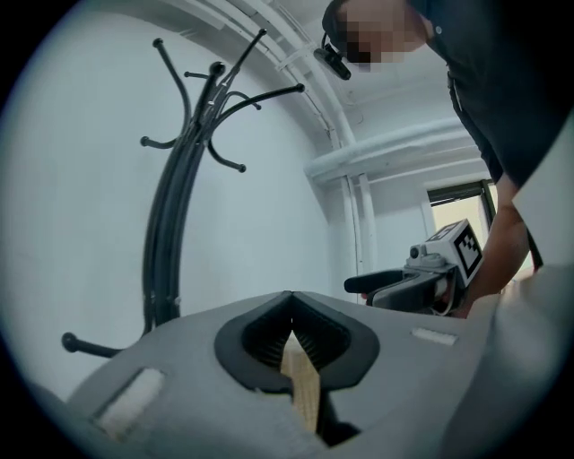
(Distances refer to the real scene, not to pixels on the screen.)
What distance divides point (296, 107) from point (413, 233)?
2.058 metres

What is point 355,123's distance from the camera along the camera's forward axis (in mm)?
1391

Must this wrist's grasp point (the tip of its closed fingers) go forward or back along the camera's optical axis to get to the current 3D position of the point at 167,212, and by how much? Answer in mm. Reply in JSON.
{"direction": "forward", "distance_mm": 37}

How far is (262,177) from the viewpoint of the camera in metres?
0.849

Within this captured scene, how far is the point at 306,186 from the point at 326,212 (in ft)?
1.514

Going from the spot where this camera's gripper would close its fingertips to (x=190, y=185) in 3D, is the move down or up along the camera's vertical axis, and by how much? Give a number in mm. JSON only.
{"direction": "up", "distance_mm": 115}

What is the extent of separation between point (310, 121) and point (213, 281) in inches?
88.30

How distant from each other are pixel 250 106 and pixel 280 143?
39.2 centimetres

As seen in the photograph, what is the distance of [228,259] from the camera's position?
23.50 inches

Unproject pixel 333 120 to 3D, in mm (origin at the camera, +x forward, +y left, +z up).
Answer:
(1431, -568, 1358)

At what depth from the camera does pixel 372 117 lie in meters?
1.273

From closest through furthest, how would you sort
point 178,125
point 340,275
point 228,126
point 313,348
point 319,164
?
1. point 313,348
2. point 178,125
3. point 228,126
4. point 319,164
5. point 340,275

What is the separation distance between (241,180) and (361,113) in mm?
1865

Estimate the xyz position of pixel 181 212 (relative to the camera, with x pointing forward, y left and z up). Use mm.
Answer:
(160, 148, 19)

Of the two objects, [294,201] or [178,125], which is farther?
[294,201]

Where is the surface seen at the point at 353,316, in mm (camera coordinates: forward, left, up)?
(61, -35, -48)

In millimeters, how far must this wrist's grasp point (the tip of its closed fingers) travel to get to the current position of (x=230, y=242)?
585

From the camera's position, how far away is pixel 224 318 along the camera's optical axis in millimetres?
62

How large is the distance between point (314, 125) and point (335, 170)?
1051 mm

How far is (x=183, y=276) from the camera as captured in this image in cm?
43.1

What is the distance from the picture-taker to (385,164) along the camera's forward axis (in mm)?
1074

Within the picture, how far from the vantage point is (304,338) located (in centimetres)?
8.5

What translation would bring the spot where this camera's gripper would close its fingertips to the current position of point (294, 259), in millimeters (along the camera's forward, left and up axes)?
(887, -37, -193)

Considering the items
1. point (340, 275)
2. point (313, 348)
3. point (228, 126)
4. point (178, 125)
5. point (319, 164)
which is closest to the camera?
point (313, 348)

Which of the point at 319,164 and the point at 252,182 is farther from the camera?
the point at 319,164

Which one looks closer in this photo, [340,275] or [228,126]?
[228,126]

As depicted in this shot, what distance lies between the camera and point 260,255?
0.754 metres
